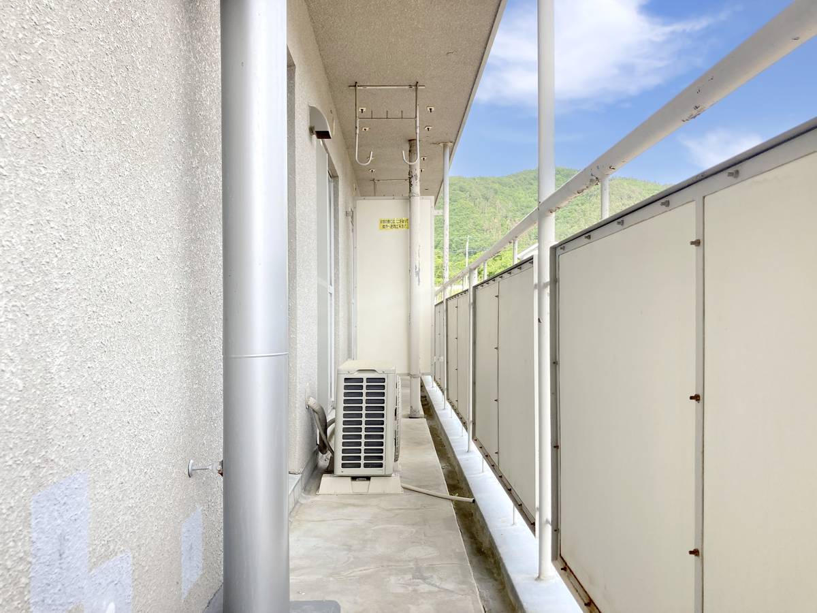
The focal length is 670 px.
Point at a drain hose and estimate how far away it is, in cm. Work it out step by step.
Position in the image: (437, 494)
Edge pixels: (402, 486), (473, 502)
Apparent span = √((473 - 402)² + (502 - 486)²) = 73 px
Actual span ≈ 35.2 cm
Depth = focal length × actual span / apparent span = 670 × 35.2 / 73 = 323.1 cm
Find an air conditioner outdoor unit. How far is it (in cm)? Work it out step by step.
Position in the image: (367, 419)
Edge pixels: (365, 475), (368, 362)
Apparent span = √((368 - 365)² + (475 - 362)²) = 113 px
Actual span ≈ 58.6 cm
Depth = focal length × actual span / apparent span = 670 × 58.6 / 113 = 347.5 cm
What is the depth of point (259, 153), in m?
1.947
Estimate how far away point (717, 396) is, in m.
1.536
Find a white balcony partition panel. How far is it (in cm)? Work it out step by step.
Position in the image: (517, 383)
Edge pixels: (515, 267), (530, 517)
Apparent span = √((530 - 515)² + (517 - 267)²) = 250 px
Actual span ≈ 95.8 cm
Depth = focal length × actual span / apparent span = 670 × 95.8 / 250 = 256.7 cm
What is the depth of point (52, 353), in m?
1.589
